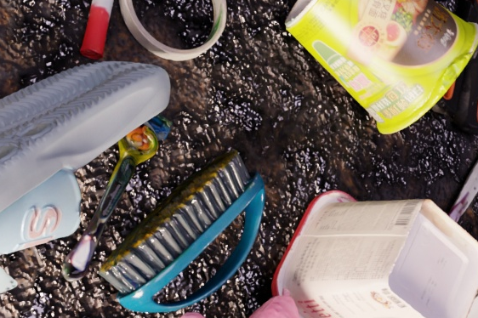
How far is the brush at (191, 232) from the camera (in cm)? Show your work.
Edge pixels: (123, 306), (262, 177)
True size across the view ≈ 13.5 cm
Apparent size = √((262 - 123)² + (306 - 177)²) = 190 px
Focal length ≈ 780 px
Distance = focal length × true size / apparent size = 780 × 13.5 / 190 = 55.4 cm
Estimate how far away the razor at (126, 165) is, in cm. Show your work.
Edge pixels: (160, 114), (63, 274)
True size across the view ≈ 13.2 cm
Apparent size = √((160 - 63)² + (274 - 114)²) = 187 px
Distance = focal length × true size / apparent size = 780 × 13.2 / 187 = 55.1 cm
